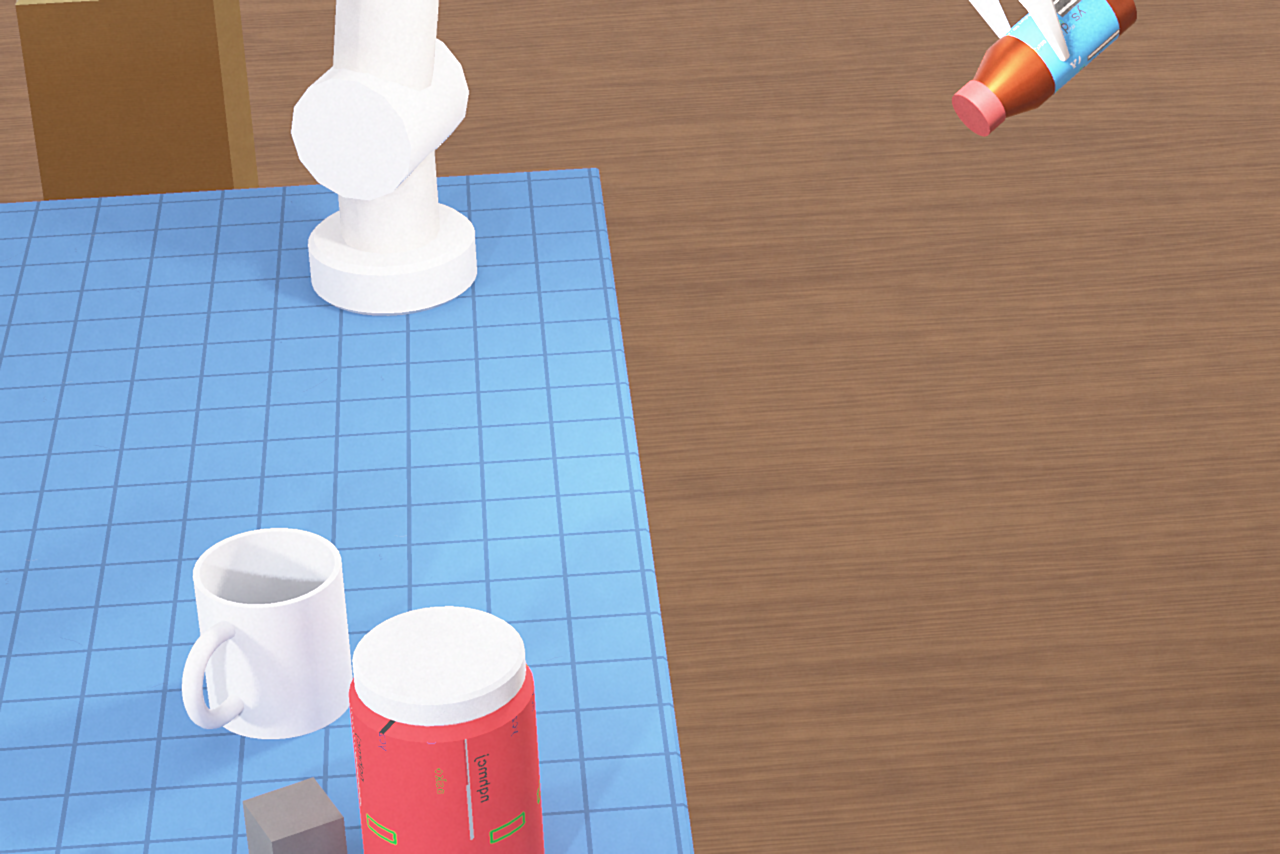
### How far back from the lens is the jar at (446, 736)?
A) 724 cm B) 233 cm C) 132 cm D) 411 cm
C

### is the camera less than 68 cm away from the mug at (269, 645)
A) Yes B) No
B

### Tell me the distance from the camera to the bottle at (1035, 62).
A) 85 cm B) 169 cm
B

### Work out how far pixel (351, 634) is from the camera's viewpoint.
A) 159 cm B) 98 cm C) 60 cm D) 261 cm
A

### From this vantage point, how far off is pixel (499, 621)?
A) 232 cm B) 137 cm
B

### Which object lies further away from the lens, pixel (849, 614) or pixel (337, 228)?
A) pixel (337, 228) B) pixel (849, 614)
B

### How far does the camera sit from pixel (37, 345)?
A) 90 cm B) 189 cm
B

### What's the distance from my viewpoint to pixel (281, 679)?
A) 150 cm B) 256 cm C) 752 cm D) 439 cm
A

